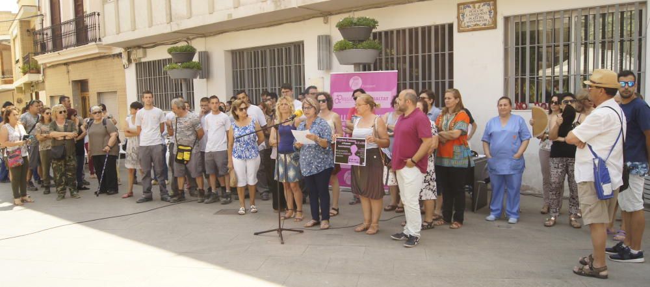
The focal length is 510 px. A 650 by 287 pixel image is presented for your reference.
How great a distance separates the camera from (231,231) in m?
6.89

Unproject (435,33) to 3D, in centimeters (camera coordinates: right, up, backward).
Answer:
(216, 214, -988)

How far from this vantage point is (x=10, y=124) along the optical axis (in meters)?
9.27

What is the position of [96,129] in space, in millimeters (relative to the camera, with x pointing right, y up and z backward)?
(-4532, 284, -10039)

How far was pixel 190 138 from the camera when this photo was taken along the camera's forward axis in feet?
28.7

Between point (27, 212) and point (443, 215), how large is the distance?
6989 millimetres

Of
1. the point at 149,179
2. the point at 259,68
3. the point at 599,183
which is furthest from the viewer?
the point at 259,68

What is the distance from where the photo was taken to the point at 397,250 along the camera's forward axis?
5758 mm

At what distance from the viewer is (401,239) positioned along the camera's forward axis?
6.12 meters

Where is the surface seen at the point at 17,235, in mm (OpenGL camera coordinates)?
(-4323, -1299, -7125)

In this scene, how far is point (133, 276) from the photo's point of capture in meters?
5.20

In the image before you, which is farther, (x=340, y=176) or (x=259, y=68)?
(x=259, y=68)

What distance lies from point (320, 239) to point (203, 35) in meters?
9.78

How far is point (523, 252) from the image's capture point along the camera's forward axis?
18.2 ft

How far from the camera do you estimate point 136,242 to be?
6.56m

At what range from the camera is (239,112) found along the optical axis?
25.1 feet

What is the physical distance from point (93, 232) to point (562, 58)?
7920 mm

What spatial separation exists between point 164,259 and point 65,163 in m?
5.17

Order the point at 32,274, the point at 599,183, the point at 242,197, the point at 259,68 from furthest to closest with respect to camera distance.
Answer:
1. the point at 259,68
2. the point at 242,197
3. the point at 32,274
4. the point at 599,183

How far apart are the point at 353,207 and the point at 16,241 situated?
483 centimetres

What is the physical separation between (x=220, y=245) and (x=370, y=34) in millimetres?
5402

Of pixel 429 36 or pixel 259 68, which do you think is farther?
pixel 259 68
